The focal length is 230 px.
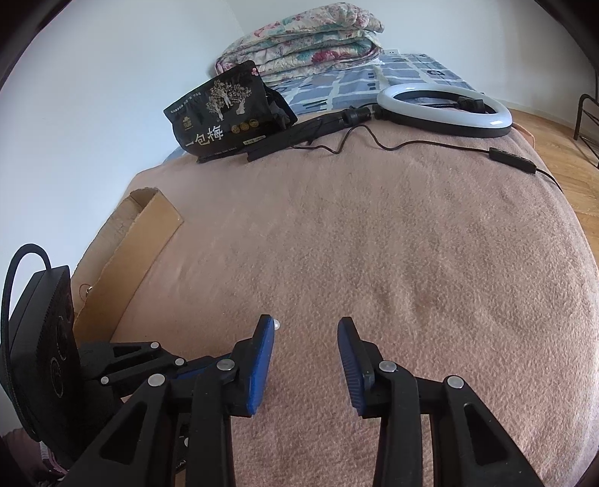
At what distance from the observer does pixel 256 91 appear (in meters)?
0.298

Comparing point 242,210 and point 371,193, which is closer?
point 371,193

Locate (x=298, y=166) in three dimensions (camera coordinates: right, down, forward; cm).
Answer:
(-0.2, -10.1, 29.8)

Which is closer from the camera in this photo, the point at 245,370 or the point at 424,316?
the point at 245,370

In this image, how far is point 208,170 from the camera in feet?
1.327

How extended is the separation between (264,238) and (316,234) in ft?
0.174

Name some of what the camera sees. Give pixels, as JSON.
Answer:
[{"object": "small pale bead", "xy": [277, 324]}]

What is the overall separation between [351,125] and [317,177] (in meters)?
0.140

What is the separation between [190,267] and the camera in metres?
0.244

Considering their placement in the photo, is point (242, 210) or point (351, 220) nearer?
point (351, 220)

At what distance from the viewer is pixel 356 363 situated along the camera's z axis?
0.078 m

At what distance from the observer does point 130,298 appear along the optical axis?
9.82 inches

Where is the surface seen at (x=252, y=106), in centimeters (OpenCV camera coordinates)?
(-7.4, -21.5, 31.5)

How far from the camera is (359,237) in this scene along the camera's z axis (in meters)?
0.192

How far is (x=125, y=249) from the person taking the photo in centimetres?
23.6

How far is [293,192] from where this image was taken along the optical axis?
0.265 meters

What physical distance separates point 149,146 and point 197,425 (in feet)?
2.879

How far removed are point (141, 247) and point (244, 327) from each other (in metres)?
0.197
